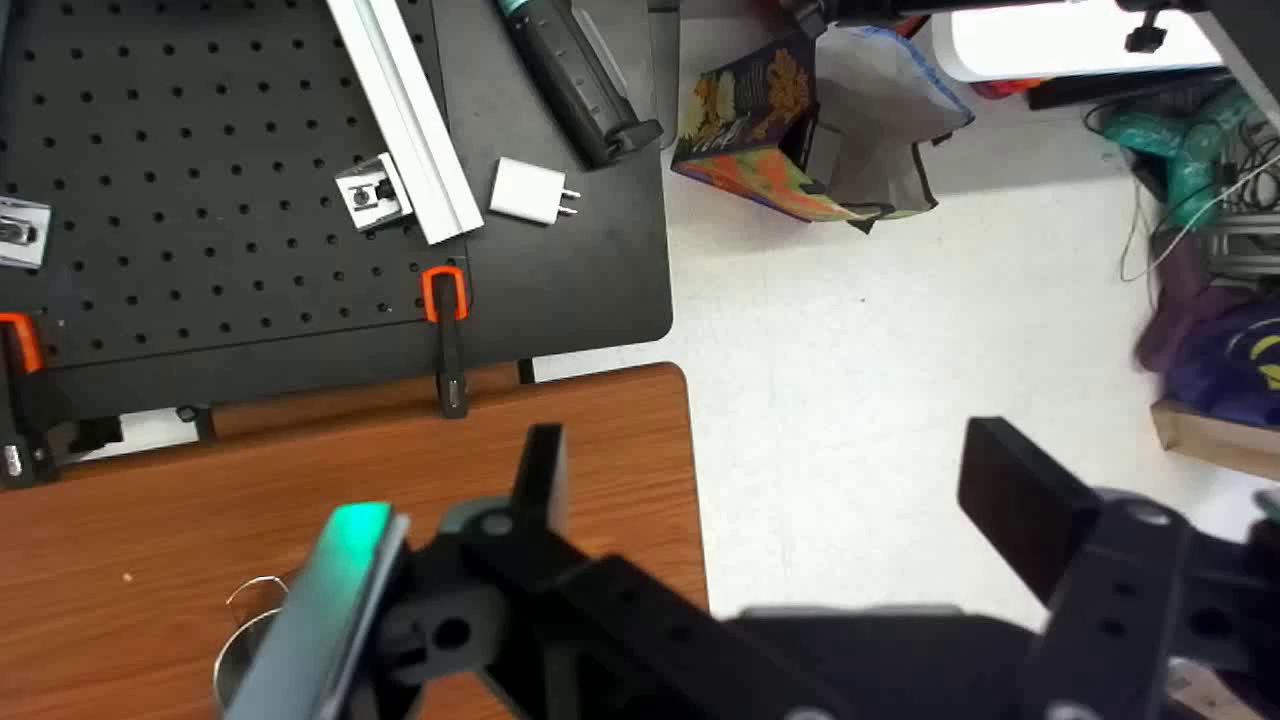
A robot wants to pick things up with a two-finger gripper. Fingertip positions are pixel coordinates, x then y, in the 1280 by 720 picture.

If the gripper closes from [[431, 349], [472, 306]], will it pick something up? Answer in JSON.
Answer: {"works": false, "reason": "slips"}

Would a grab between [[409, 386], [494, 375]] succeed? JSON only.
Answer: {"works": true}

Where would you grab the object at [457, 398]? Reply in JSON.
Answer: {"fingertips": [[423, 345], [475, 344]]}

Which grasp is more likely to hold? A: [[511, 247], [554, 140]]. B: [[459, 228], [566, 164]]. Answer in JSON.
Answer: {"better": "A", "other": "blocked"}

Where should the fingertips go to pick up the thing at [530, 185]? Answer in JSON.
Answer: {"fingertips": [[519, 234], [536, 153]]}

